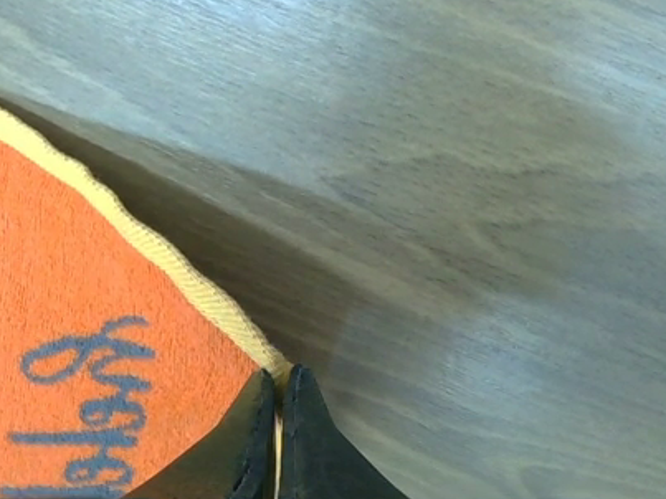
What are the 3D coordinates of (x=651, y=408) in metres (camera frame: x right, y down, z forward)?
(0.084, 0.042, 0.171)

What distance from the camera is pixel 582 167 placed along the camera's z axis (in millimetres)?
158

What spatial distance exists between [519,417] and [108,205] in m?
0.130

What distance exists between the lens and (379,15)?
15.8 cm

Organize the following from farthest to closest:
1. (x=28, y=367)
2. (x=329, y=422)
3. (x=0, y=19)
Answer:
(x=28, y=367)
(x=0, y=19)
(x=329, y=422)

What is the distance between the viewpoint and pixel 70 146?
0.188 m

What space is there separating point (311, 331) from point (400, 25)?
84 mm

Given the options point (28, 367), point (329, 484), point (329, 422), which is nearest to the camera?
point (329, 484)

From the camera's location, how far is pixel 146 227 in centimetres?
18.3

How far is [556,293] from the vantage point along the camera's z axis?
16.8cm

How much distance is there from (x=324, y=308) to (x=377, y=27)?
7.5 centimetres

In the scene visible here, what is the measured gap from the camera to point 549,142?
15.8 centimetres

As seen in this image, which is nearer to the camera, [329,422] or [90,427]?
[329,422]

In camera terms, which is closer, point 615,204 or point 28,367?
point 615,204

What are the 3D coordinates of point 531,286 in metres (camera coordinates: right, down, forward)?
(0.051, 0.010, 0.169)

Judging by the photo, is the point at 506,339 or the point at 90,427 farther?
the point at 90,427

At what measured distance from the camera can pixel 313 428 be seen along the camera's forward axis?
103mm

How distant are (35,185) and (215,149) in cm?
5.7

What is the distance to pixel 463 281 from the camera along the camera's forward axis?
173 mm

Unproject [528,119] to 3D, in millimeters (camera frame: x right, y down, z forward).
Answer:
(46, -30, 158)

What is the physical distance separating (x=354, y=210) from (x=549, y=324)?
2.32 inches

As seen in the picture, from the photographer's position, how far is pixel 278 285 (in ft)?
0.608

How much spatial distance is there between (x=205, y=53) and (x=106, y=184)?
0.160 ft
